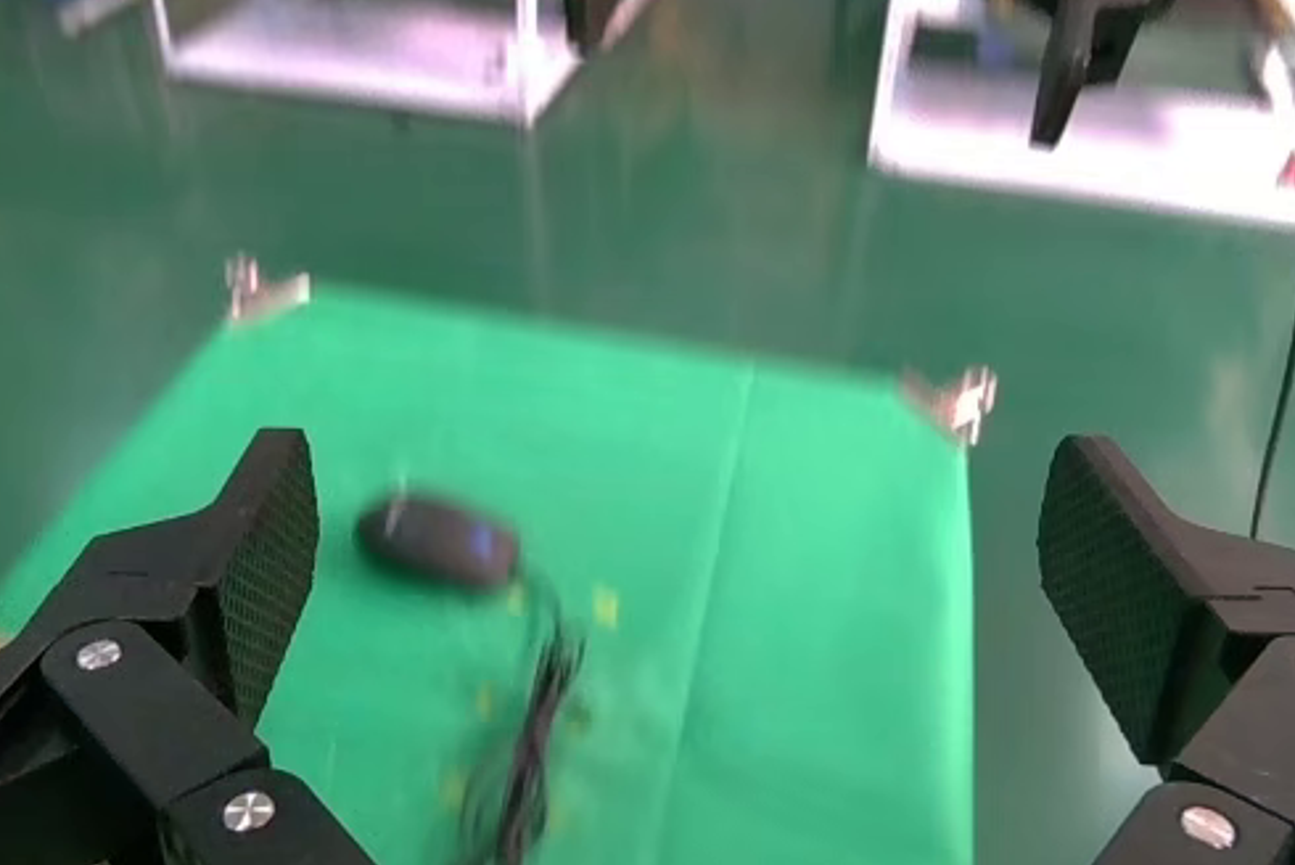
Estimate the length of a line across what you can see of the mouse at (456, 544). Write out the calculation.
Physical size ≈ 9.5 cm
Opposite edges: (361, 520), (517, 560)
Size in pixels = √((517 − 361)² + (560 − 520)²) = 161 px
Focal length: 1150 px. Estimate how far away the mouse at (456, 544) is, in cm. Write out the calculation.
Distance from the camera = focal length × physical size ÷ size in pixels = 1150 × 9.5 ÷ 161 = 67.9 cm
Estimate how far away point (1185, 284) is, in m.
2.29
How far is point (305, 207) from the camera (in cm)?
244.9
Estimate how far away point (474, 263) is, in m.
2.30
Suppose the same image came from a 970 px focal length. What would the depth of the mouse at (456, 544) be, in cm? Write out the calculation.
Distance from the camera = focal length × physical size ÷ size in pixels = 970 × 9.5 ÷ 161 = 57.2 cm
